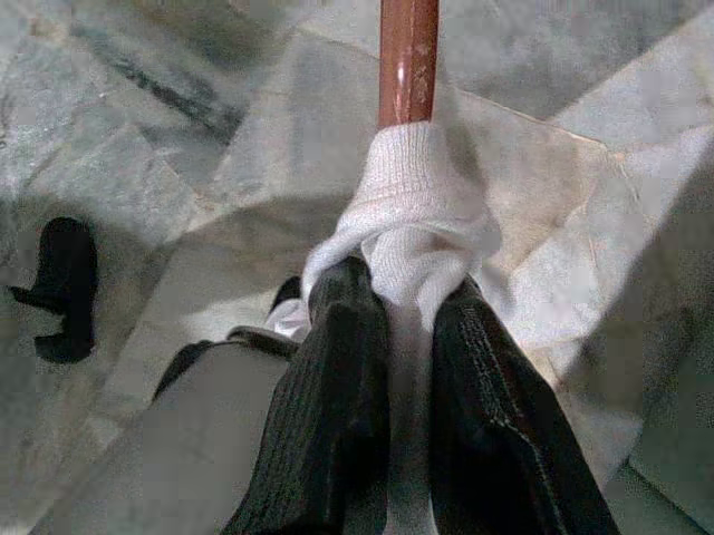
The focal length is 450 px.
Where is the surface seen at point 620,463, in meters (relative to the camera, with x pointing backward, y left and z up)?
(-0.682, -0.398, -0.301)

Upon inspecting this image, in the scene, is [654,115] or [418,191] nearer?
[418,191]

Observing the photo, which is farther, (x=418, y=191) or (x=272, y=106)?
(x=272, y=106)

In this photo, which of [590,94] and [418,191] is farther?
[590,94]

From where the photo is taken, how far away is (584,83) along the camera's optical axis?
2.095 ft

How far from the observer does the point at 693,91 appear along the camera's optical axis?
650 mm

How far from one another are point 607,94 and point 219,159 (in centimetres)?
55.3

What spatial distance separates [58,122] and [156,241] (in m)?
0.203

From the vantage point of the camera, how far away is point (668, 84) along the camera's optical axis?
647 millimetres

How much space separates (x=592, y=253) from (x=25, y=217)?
2.619 ft

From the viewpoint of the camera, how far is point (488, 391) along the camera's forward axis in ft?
0.201

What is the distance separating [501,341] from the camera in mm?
67

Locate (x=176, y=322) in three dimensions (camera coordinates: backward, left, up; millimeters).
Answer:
(-631, 249, -82)

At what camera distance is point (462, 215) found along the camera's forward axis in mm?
84

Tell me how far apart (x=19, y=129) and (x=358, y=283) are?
0.717m

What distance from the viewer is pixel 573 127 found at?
643 mm

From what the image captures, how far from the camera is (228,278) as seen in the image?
0.630m

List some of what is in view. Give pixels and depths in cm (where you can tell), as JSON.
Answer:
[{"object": "white knitted garment", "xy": [418, 212], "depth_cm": 8.2}, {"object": "red-brown hanger", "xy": [407, 60]}]
